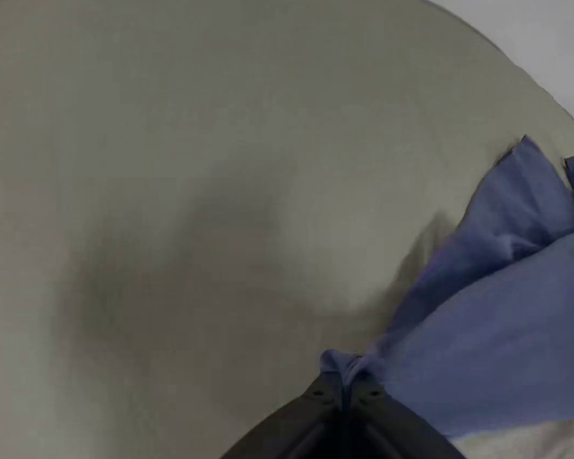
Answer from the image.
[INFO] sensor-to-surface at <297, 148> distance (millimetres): 201
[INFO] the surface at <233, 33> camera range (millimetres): 250
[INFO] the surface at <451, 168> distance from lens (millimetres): 245
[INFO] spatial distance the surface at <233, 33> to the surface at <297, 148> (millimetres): 149
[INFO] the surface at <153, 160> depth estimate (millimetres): 171
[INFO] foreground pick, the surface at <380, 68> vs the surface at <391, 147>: surface at <391, 147>
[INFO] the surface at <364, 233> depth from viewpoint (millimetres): 187
